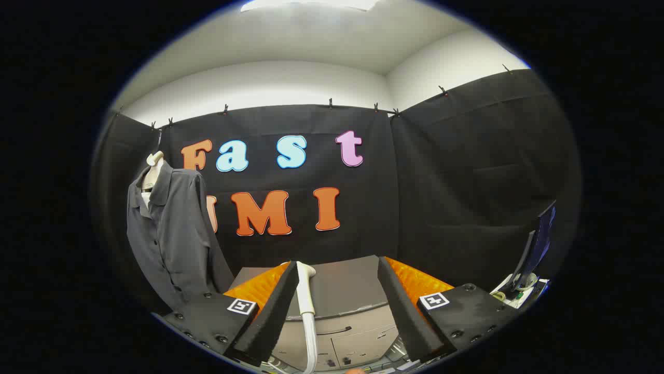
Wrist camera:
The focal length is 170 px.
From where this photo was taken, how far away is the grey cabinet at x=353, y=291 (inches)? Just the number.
16.3
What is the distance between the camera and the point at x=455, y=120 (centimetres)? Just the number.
74.9
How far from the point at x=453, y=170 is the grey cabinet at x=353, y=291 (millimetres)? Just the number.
915
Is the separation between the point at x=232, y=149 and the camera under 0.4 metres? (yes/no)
no
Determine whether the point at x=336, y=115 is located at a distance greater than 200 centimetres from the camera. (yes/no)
no
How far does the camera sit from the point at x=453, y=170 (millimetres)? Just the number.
826
